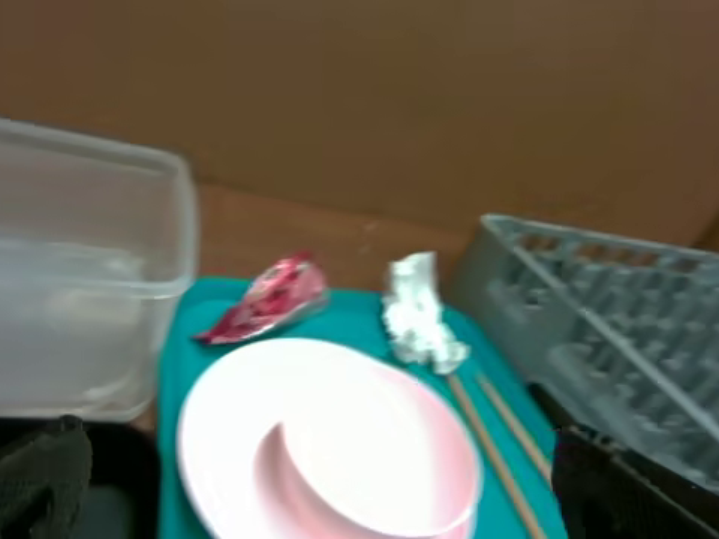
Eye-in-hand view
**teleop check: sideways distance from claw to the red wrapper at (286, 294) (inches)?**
Roughly 1.2 inches to the left.

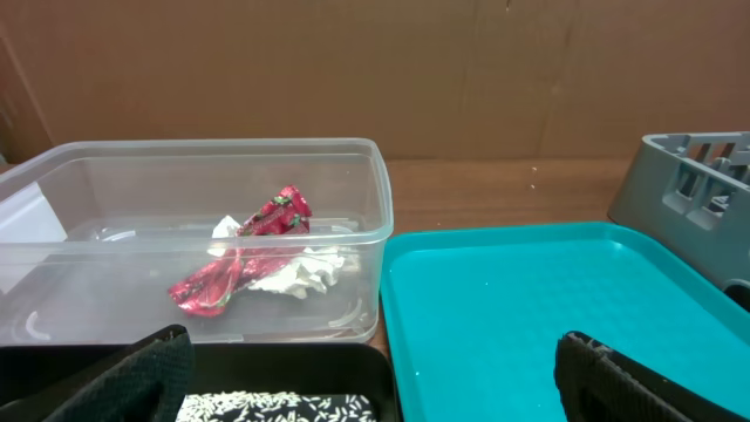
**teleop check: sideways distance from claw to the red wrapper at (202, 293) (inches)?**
Roughly 4.9 inches to the left.

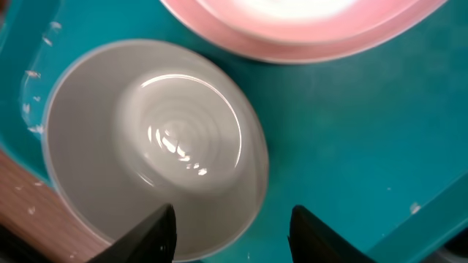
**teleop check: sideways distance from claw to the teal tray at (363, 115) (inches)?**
Roughly 3.2 inches to the right.

